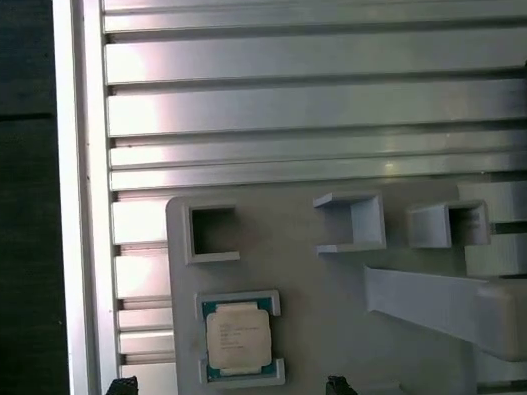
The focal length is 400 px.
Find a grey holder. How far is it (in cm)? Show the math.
Position in the image: (456, 223)
Opposite edges: (446, 202), (450, 247)
Apparent size = √((450 − 446)² + (247 − 202)²) = 45 px
Physical size ≈ 2.9 cm
Depth = focal length × physical size / apparent size = 400 × 2.9 / 45 = 25.8 cm
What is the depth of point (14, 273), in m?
1.13
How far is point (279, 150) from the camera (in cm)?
29.8
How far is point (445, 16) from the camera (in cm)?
30.3
